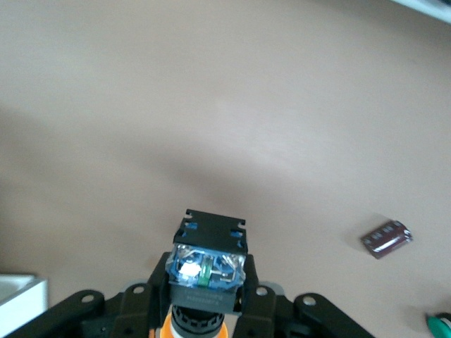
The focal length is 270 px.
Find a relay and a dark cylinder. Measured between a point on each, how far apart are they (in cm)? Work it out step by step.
Relay: at (206, 264), depth ≈ 13.5 cm
Dark cylinder: at (386, 239), depth ≈ 34.3 cm
Gap in the image plane ≈ 21.6 cm
Depth gap = 34.3 - 13.5 = 20.8 cm
Total distance = √(gap in the image plane² + depth gap²) = √(21.6² + 20.8²) = 30.0 cm
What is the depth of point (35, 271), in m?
0.41
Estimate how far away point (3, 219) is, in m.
0.41
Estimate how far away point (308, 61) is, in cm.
35.9
